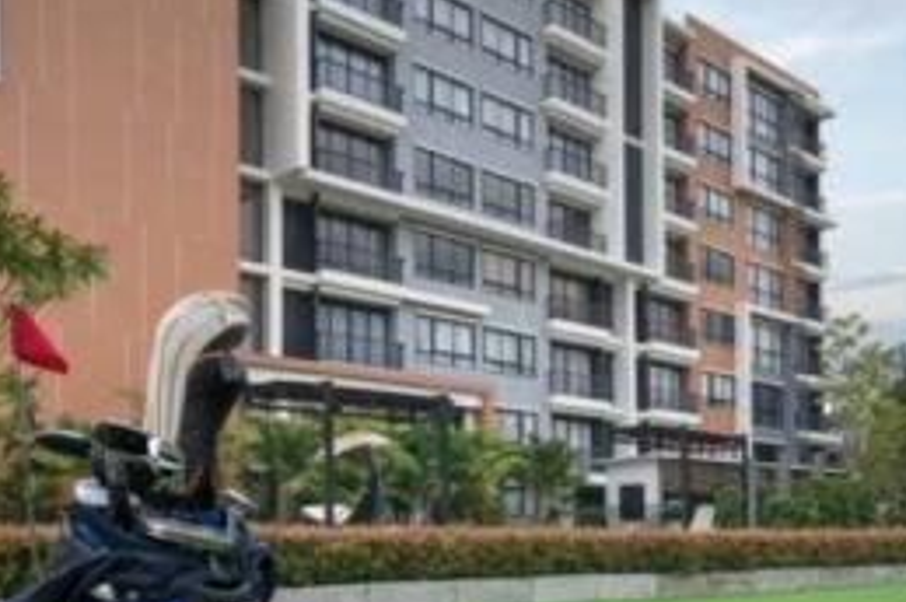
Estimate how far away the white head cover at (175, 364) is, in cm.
339.8
